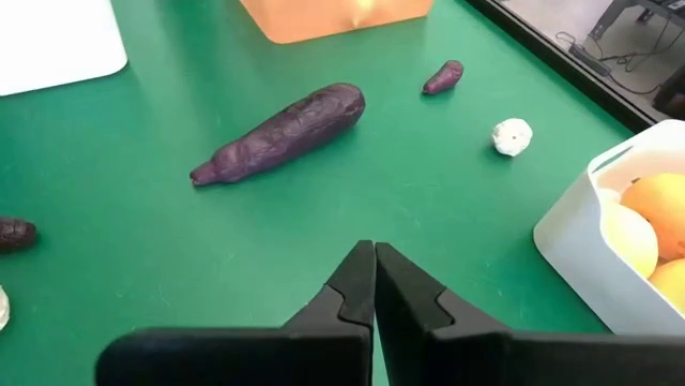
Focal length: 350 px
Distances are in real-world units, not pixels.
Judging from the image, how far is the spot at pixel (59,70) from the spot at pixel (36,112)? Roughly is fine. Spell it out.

Forty-two millimetres

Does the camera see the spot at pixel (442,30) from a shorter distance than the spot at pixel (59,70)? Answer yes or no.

No

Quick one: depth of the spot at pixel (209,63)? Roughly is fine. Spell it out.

Three hundred sixty-one millimetres

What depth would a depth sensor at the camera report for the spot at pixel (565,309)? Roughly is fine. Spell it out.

Two hundred fifty-four millimetres

